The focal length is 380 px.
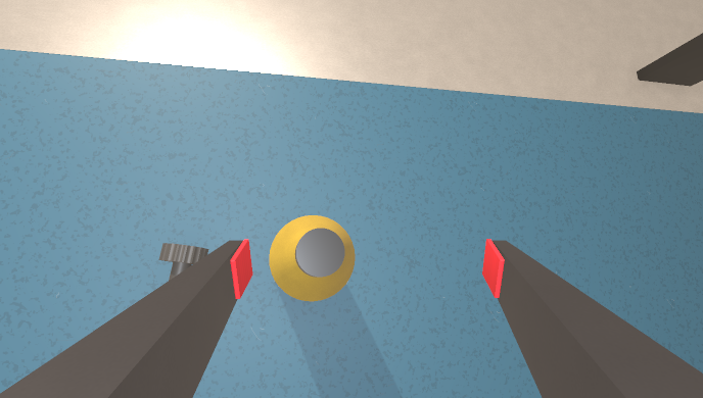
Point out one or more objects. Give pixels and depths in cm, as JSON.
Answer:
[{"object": "bottle", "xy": [312, 258], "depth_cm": 23.4}]

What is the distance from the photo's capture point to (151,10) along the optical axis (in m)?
1.099

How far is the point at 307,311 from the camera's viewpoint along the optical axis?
15.09 inches

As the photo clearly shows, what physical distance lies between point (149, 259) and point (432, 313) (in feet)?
0.939

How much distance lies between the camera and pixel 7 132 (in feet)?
1.209

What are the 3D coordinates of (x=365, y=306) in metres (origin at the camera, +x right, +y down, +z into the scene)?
(0.015, 0.112, 0.395)

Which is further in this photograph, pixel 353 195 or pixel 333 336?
pixel 353 195

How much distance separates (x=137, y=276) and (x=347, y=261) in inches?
8.44

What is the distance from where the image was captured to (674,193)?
0.507m

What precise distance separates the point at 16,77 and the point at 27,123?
49 mm

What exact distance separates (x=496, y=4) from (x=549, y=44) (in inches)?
9.78

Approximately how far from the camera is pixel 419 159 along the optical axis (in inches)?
17.40

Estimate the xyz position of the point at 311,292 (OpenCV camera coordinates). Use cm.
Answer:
(-2.7, 6.5, 26.7)

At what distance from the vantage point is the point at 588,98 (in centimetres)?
134.3

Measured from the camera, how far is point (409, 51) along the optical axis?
4.054 feet

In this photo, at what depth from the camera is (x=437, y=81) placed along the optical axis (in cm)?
123.3

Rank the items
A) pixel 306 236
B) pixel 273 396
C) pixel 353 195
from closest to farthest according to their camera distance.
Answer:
pixel 306 236 < pixel 273 396 < pixel 353 195
